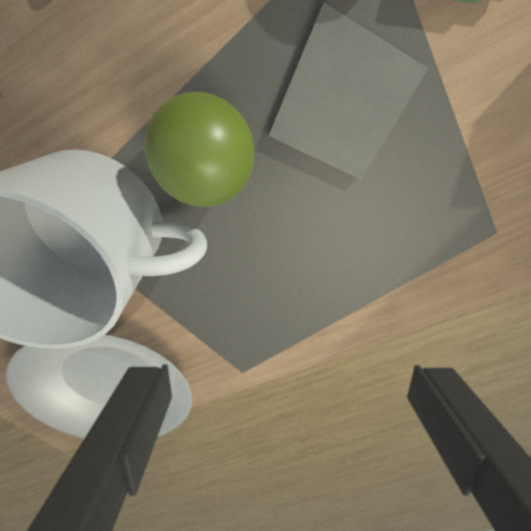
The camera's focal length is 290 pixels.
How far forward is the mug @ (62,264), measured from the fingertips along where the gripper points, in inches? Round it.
Looks like 5 inches.
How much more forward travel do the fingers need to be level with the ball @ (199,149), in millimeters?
Something like 59 millimeters.
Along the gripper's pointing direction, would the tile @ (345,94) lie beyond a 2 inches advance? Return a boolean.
true
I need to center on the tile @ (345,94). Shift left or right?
That's right.
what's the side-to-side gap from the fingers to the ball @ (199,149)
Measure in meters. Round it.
Just about 0.04 meters left.
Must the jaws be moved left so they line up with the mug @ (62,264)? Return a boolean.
true
